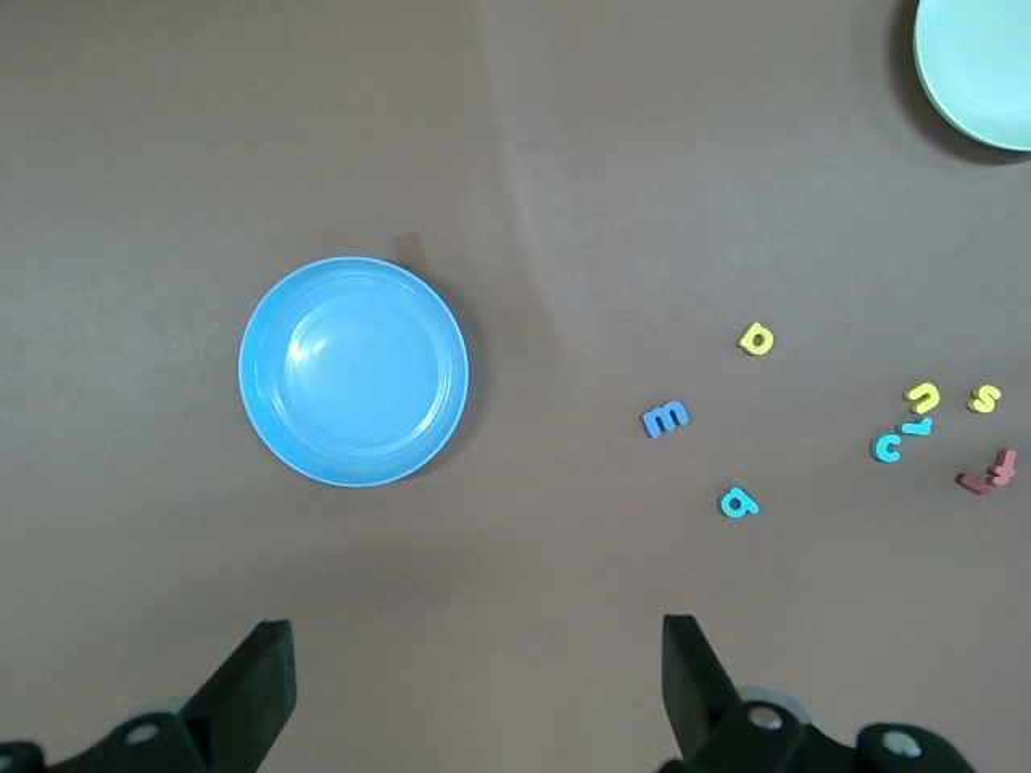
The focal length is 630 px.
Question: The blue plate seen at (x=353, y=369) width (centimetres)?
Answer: about 19.7 centimetres

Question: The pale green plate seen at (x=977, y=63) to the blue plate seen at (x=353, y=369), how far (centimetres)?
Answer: about 59.2 centimetres

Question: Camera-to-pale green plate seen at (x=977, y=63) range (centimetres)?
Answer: about 52.2 centimetres

